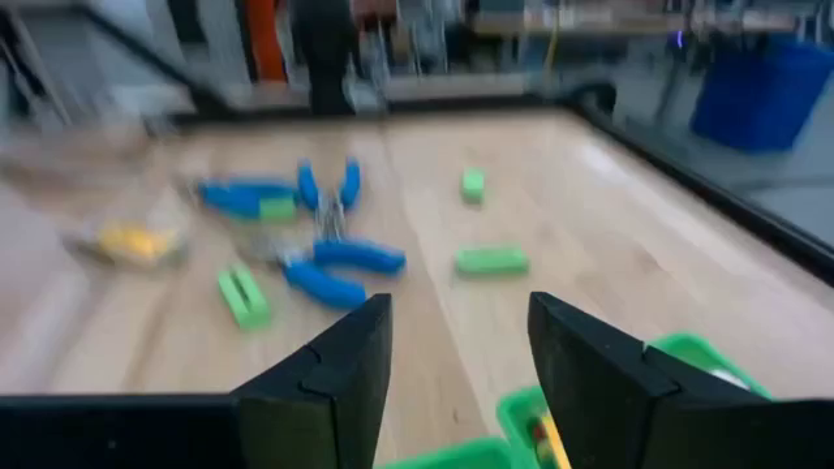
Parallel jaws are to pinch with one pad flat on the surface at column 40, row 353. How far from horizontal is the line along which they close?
90 degrees
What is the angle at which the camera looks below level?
34 degrees
